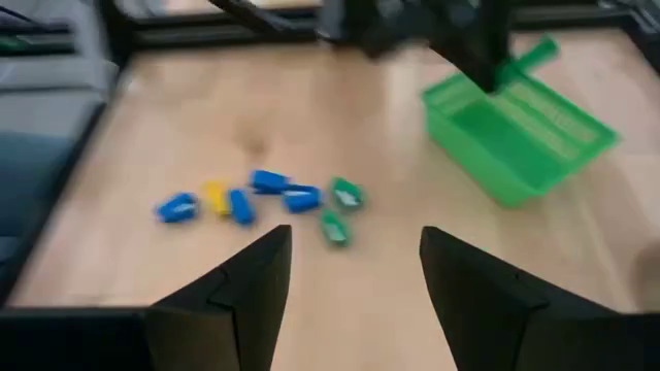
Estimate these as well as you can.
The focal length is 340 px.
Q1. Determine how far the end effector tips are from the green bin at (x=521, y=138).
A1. 13.5 inches

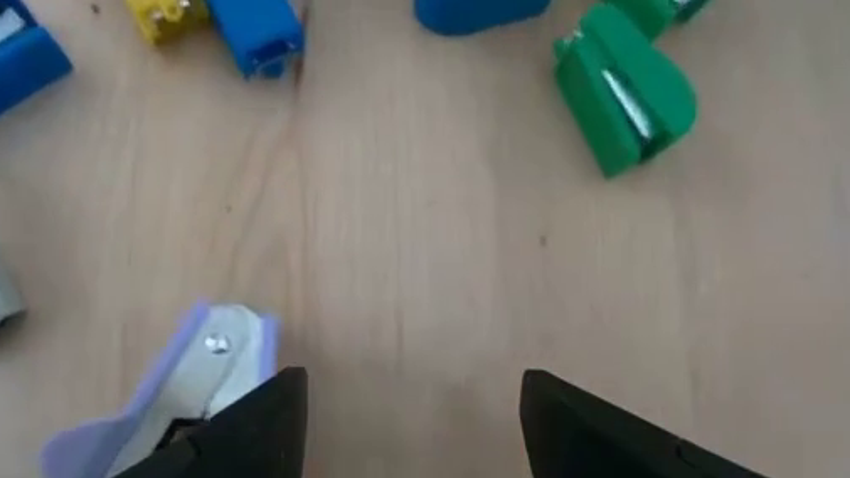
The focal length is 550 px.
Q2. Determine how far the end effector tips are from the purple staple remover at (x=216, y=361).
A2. 1.9 inches

